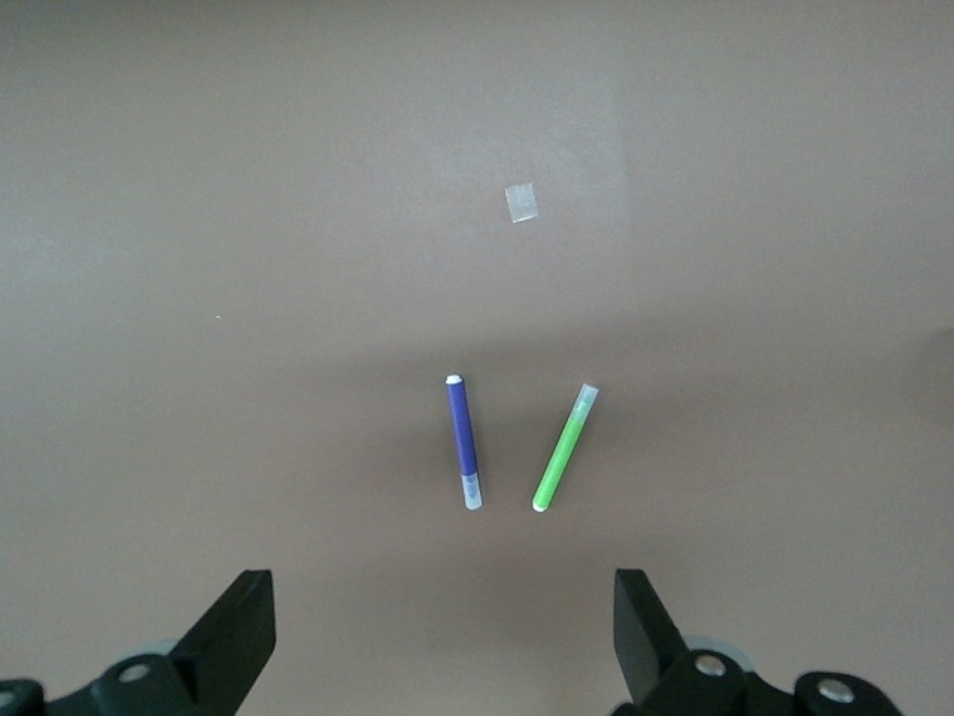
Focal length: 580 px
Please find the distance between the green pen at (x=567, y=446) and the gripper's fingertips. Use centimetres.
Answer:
Approx. 39.2 centimetres
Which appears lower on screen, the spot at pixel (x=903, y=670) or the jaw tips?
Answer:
The spot at pixel (x=903, y=670)
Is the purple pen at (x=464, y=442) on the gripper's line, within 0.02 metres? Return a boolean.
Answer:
False
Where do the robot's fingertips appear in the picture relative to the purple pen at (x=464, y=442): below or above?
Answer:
Below
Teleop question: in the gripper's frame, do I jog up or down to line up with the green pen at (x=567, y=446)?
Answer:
Down
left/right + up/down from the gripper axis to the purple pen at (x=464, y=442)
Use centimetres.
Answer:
Left 0.7 centimetres and down 4.6 centimetres
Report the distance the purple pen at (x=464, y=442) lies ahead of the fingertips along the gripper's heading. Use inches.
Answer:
Approx. 15.2 inches
